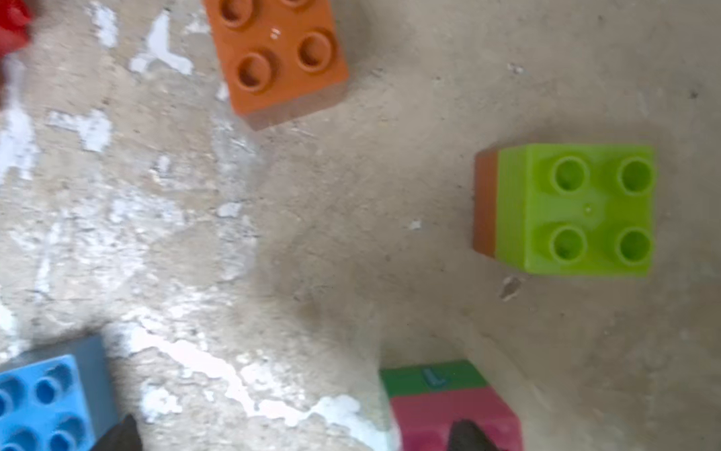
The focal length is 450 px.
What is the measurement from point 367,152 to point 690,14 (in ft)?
0.38

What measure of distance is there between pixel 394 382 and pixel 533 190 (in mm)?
72

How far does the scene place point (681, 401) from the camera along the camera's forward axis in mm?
179

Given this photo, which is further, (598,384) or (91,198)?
(598,384)

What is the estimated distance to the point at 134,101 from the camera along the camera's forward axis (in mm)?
146

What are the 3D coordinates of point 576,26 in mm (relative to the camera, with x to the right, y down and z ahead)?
(72, -64, 163)

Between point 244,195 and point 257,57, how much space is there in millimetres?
56

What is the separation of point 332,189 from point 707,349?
0.451 ft

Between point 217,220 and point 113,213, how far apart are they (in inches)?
1.46

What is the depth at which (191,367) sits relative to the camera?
15.6cm

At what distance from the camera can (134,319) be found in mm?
152

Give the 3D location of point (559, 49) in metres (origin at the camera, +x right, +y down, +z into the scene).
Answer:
(0.066, -0.056, 0.163)

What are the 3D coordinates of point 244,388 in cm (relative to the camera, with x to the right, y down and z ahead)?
(-4.2, 5.3, 15.9)

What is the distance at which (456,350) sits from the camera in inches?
6.59

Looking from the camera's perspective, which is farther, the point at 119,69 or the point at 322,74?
the point at 119,69

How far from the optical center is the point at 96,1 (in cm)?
14.1

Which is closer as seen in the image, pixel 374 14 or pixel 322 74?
pixel 322 74

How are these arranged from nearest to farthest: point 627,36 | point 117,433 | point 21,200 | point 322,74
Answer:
1. point 117,433
2. point 322,74
3. point 21,200
4. point 627,36

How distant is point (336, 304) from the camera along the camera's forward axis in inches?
6.33

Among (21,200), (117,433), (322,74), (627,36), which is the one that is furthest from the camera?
(627,36)

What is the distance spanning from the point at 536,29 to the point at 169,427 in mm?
181

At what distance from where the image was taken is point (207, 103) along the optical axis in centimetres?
14.9

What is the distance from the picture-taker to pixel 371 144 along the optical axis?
0.16m
